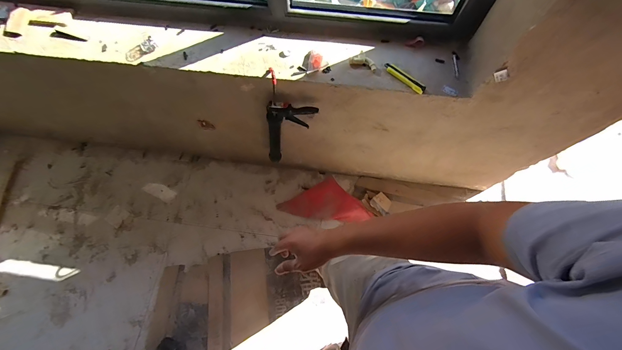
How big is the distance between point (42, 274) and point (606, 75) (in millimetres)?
2480

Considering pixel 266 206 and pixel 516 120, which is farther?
pixel 266 206

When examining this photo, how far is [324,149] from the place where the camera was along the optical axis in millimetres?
1319

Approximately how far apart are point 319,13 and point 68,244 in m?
1.749

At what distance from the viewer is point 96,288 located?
1.410m

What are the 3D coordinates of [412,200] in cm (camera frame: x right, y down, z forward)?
(58.9, 14.9, 156.8)

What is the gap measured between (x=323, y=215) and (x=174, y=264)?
2.723 ft

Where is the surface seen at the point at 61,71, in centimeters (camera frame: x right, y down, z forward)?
(-132.1, -54.7, 142.6)

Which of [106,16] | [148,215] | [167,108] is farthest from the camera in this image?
[148,215]

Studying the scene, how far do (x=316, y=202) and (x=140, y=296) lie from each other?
1.018 meters

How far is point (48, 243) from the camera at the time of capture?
149.1cm

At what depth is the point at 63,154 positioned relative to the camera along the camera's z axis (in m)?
1.643

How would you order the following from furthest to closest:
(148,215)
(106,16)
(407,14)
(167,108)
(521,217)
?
(148,215)
(167,108)
(106,16)
(407,14)
(521,217)

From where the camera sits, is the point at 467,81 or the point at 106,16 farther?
the point at 106,16

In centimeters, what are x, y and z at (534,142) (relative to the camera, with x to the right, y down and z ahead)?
(87.5, -12.8, 105.5)

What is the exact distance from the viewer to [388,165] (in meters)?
1.398

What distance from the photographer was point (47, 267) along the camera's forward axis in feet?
4.716

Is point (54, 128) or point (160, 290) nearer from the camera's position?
point (160, 290)

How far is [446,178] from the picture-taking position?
56.27 inches

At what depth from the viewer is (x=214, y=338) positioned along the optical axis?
1.298m

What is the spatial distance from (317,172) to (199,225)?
28.41 inches

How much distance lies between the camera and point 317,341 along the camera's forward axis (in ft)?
4.109

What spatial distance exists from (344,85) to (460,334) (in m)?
0.789
